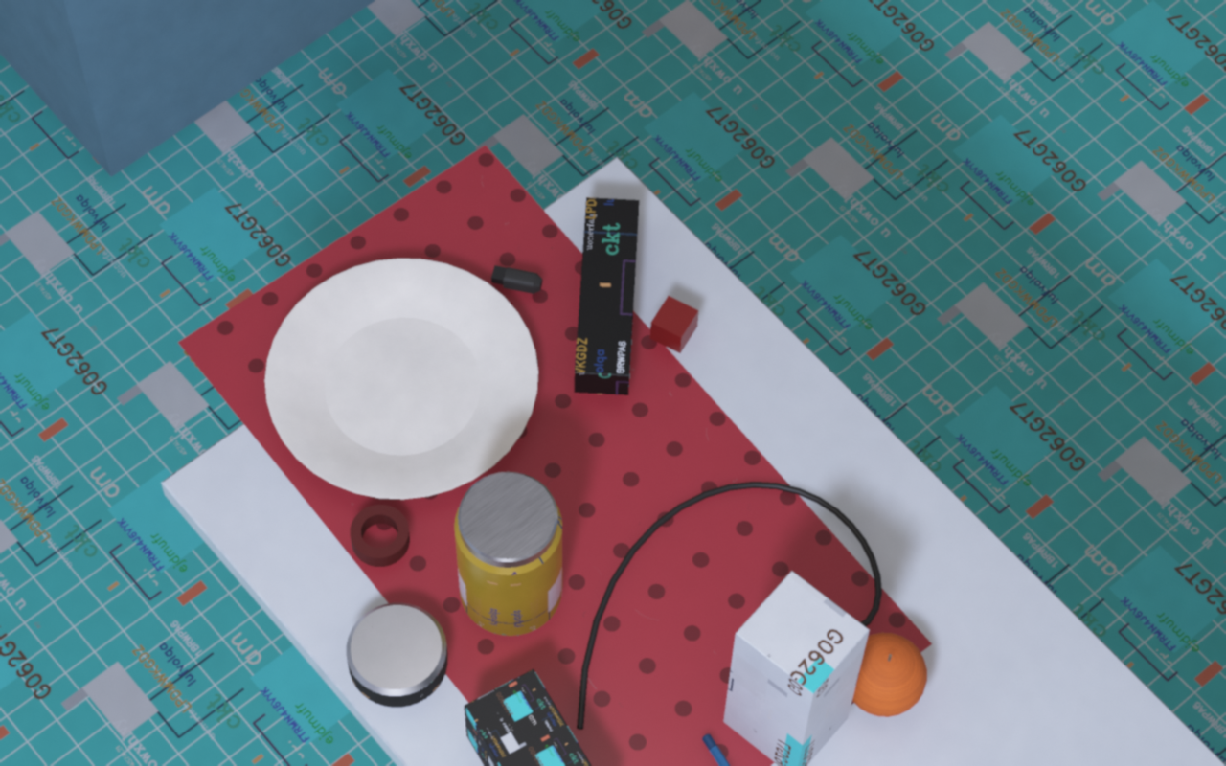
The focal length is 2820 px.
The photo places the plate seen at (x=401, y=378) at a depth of 2.53 m.
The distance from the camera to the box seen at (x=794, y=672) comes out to 2.20 m.
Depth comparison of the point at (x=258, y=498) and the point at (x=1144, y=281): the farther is the point at (x=1144, y=281).
